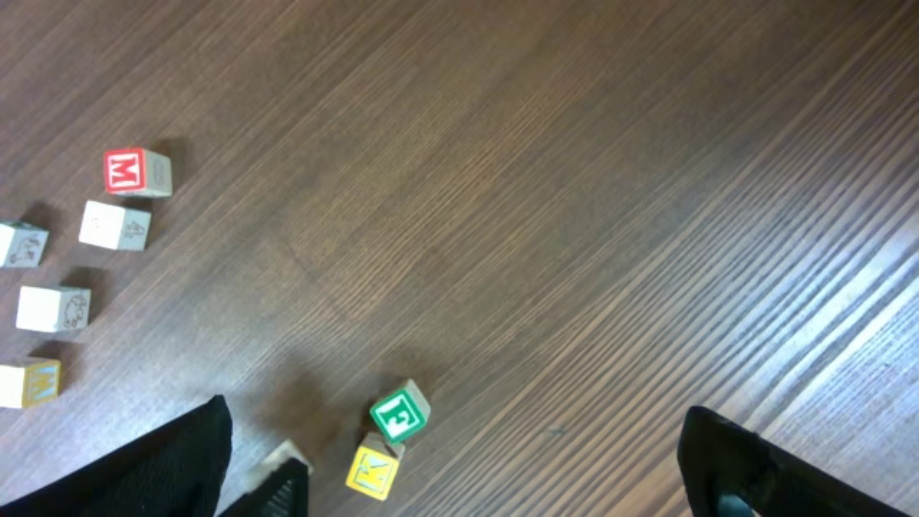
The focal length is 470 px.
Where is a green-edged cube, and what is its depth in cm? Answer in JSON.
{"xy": [399, 411], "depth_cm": 31.5}
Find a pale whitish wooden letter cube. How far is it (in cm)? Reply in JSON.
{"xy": [117, 227], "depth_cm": 33.3}
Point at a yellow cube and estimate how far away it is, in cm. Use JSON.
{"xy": [378, 457], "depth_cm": 31.5}
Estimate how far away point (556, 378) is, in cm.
33.9
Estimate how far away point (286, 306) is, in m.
0.352
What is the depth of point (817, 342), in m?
0.329
